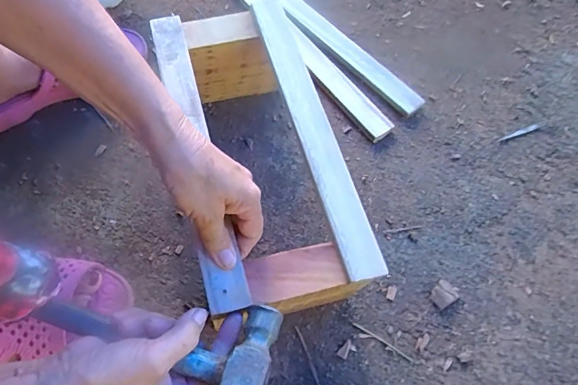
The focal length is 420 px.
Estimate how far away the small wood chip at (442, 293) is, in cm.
45.9
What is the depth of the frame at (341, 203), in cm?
45.4
